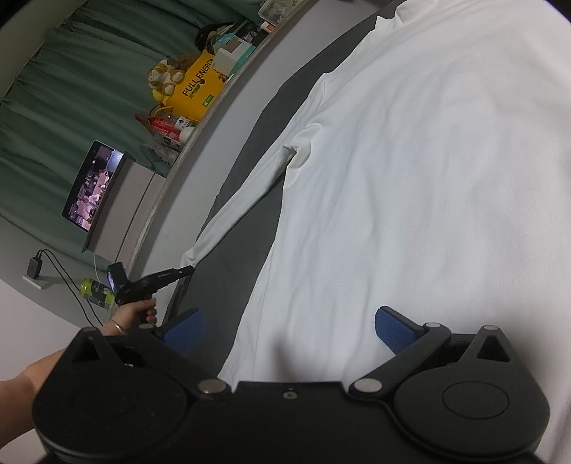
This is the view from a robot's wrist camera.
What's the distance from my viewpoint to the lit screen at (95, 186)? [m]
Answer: Roughly 0.763 m.
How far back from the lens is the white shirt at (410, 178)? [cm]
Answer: I'd estimate 18.3 cm.
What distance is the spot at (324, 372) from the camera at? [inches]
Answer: 7.0 in, roughly.
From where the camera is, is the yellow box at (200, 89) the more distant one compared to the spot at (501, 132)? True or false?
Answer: True.
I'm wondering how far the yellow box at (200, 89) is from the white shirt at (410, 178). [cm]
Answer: Roughly 127.2 cm.
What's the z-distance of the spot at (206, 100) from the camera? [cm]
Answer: Roughly 111.0 cm.
